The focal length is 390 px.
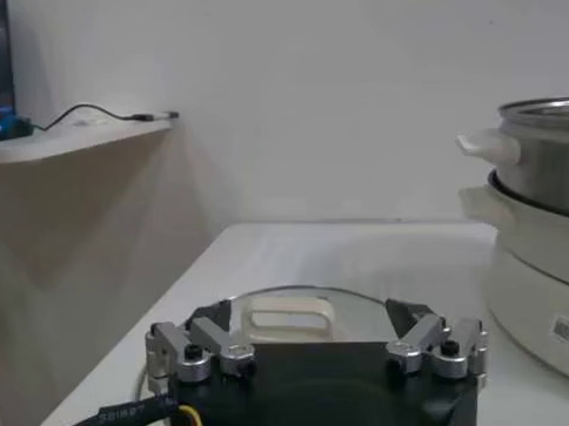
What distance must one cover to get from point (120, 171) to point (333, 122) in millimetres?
430

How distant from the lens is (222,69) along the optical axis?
672 mm

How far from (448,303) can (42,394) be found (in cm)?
108.4

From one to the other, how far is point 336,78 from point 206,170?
0.292 meters

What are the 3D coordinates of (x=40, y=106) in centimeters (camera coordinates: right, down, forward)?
(-48.0, -21.0, 76.1)

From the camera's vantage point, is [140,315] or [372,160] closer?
[372,160]

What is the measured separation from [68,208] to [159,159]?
0.806 ft

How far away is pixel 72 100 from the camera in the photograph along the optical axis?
0.744 meters

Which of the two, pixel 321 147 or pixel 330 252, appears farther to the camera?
pixel 321 147

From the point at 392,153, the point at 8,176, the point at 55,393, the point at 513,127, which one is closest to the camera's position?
the point at 513,127

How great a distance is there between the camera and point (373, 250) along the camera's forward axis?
59.1 cm

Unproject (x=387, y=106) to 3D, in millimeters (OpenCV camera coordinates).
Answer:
(171, -177, 638)

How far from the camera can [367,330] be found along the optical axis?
1.325ft

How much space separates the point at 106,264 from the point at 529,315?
793 millimetres

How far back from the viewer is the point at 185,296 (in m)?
0.507

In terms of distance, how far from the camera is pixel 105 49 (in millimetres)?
702

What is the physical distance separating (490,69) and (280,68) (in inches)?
13.10

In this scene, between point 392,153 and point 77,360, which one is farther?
point 77,360

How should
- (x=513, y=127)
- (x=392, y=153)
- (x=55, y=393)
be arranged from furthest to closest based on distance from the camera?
(x=55, y=393) → (x=392, y=153) → (x=513, y=127)

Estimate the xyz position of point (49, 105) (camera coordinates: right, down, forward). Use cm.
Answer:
(-45.8, -21.1, 75.6)

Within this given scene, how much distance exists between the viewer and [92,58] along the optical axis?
2.335 ft

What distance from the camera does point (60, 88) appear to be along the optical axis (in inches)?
29.19

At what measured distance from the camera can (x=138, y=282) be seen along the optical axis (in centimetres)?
84.4
